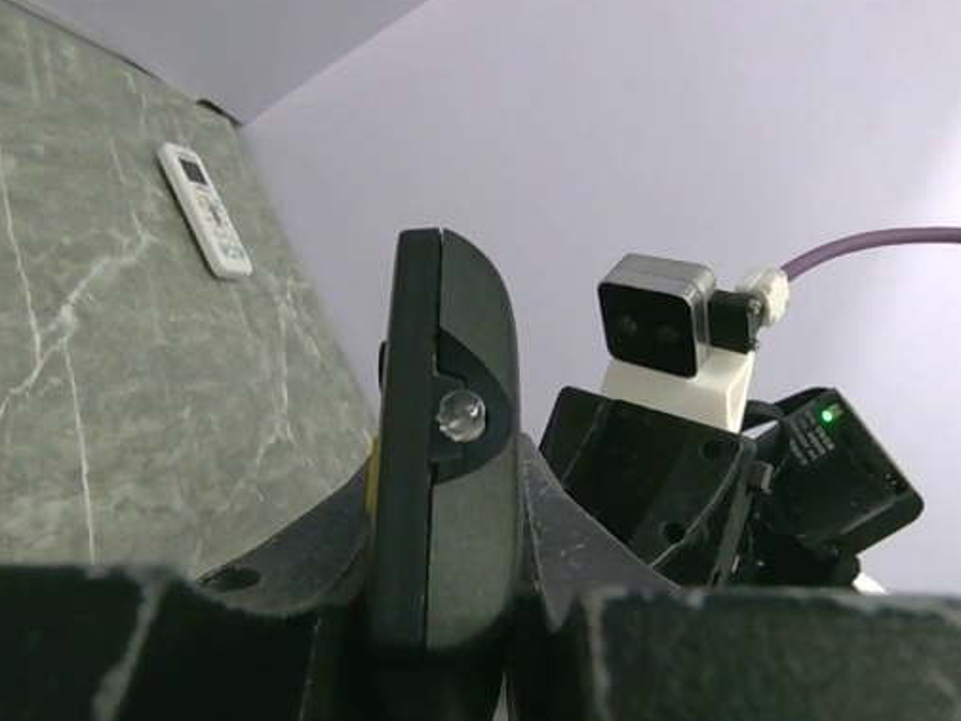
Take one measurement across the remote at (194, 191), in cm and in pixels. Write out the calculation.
Physical size ≈ 13.6 cm
Opposite edges: (171, 143), (236, 278)
Size in the image = √((236 - 171)² + (278 - 143)²) = 150 px
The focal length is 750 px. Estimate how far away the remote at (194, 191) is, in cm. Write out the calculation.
Depth = focal length × physical size / size in the image = 750 × 13.6 / 150 = 68.0 cm
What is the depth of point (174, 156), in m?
0.661
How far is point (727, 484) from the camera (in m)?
0.255
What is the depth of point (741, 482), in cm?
26.0
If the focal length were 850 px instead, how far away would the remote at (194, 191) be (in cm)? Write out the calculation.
Depth = focal length × physical size / size in the image = 850 × 13.6 / 150 = 77.1 cm
